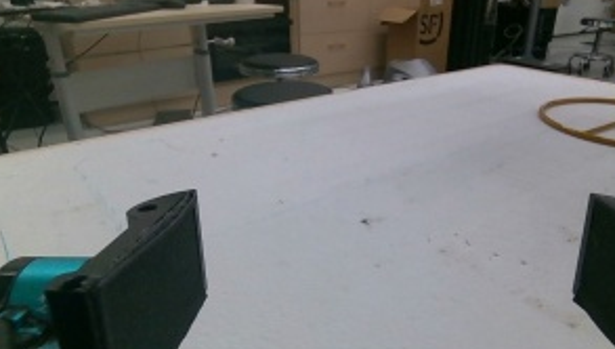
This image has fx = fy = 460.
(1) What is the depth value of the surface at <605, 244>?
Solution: 83 mm
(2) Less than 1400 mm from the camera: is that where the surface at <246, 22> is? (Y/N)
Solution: N
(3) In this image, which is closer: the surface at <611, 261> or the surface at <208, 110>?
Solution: the surface at <611, 261>
